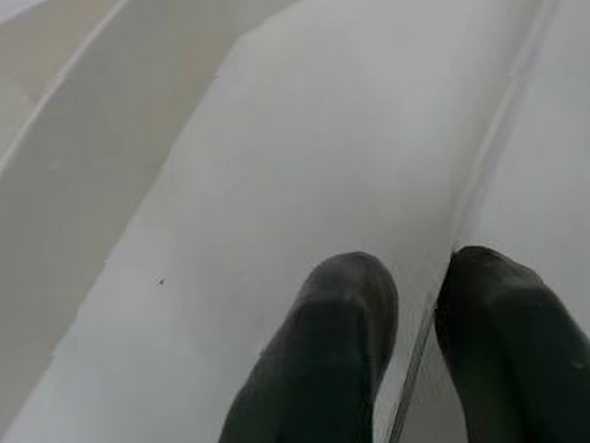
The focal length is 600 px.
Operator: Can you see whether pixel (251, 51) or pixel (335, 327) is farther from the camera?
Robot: pixel (251, 51)
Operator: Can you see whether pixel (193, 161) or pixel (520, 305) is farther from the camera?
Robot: pixel (193, 161)
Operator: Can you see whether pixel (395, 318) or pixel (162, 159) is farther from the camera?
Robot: pixel (162, 159)
